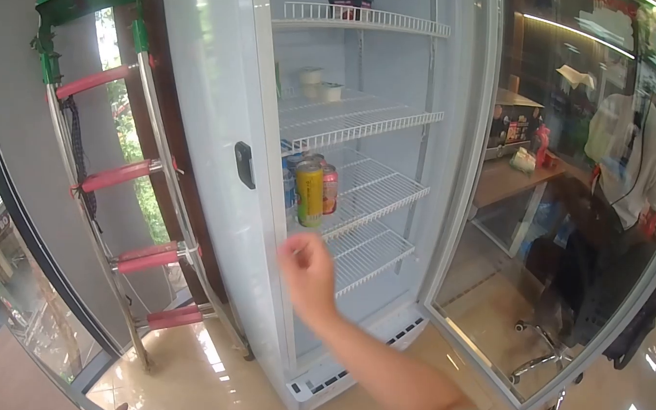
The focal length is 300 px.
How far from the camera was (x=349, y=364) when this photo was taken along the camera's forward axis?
390 mm

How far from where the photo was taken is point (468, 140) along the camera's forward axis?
71.8cm

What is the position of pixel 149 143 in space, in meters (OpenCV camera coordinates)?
(-0.509, -0.193, 0.746)

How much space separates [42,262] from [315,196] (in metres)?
1.013

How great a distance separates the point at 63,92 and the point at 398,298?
4.237 feet

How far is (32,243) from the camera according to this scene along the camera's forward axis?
2.142ft

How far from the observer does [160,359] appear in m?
1.063

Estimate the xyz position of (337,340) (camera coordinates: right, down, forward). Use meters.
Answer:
(0.018, 0.190, 0.391)

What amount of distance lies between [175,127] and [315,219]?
0.618 metres

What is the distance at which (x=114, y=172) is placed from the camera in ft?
2.264

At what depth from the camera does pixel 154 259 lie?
86.0 cm

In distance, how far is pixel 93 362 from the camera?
3.145 feet

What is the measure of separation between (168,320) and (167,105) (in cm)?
79.9

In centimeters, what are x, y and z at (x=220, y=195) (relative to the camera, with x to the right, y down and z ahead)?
(-32.3, -3.3, 86.3)

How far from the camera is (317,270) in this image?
0.418 meters

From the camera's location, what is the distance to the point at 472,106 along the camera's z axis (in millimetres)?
668

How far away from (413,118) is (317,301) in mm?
473
